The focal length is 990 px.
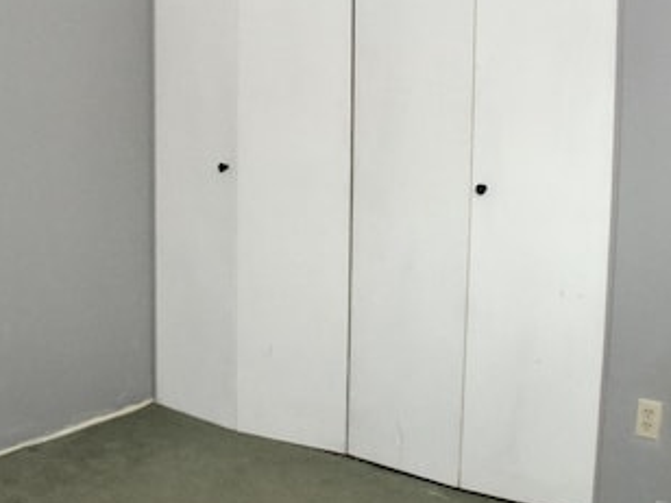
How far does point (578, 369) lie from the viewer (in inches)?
120

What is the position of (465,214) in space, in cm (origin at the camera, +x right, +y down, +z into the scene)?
(40, -12, 315)

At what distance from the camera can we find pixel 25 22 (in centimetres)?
326

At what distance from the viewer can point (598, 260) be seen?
2.97 m

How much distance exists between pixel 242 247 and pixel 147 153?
57 centimetres

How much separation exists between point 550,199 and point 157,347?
1698mm

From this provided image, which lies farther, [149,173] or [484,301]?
[149,173]

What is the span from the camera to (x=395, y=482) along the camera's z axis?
10.9ft

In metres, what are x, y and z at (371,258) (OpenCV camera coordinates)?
(0.12, 0.02, 3.36)

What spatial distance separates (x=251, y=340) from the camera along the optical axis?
3625mm

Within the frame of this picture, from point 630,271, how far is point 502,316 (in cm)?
42

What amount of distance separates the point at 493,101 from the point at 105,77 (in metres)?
1.44

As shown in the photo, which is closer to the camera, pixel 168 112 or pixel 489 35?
pixel 489 35

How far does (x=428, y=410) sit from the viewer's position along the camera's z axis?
3.31m

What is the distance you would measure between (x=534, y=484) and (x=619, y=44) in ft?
4.44

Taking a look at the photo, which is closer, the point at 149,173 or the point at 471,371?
the point at 471,371

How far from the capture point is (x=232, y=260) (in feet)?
11.9

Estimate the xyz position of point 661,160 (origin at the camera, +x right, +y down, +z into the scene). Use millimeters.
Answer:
(902, -257, 2825)

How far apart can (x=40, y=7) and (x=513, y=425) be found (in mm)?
2090

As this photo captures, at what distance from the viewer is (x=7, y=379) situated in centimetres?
340

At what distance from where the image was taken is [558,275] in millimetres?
3029
